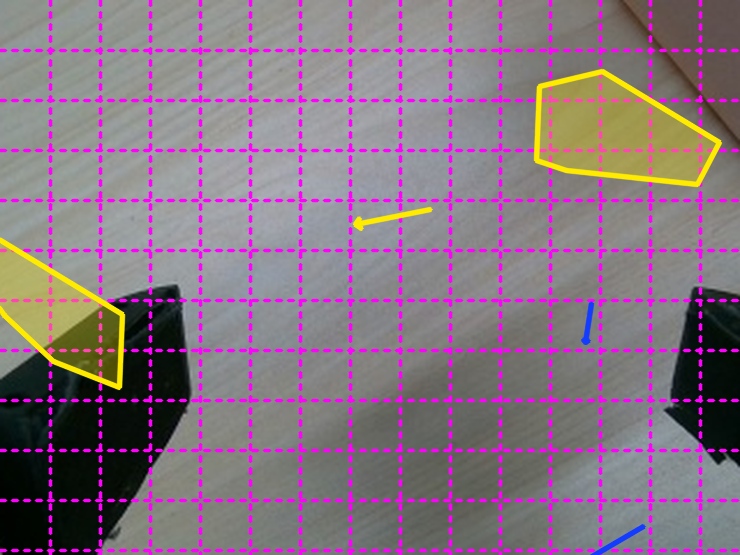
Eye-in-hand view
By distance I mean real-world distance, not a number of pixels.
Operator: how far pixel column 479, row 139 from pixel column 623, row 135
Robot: That's roughly 0.042m.
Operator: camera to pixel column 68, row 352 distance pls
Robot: I'd estimate 0.067m.
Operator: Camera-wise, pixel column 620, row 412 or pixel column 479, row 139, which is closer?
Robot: Pixel column 620, row 412, I think.
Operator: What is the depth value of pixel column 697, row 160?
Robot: Approximately 0.140m.
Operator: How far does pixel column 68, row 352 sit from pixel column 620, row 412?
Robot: ~0.127m
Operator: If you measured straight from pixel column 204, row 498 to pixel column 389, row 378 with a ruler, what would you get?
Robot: approx 0.065m
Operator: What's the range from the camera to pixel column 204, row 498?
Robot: I'd say 0.147m.
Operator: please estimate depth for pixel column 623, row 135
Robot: Pixel column 623, row 135 sits about 0.145m away.
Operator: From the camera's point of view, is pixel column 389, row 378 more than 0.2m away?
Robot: No.
